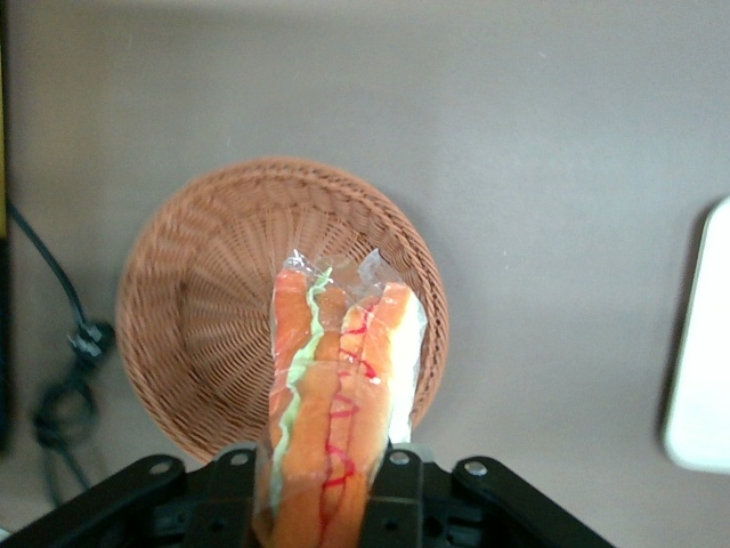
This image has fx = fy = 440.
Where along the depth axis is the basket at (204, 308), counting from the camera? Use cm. About 42.8 cm.
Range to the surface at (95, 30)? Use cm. Roughly 41.3 cm from the viewpoint.
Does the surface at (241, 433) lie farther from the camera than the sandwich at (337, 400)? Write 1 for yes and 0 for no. 1
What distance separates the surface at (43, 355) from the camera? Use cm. 45.4 cm or so.
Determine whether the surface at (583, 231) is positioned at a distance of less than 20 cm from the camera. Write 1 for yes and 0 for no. 0
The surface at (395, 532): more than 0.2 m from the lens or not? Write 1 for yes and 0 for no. 0
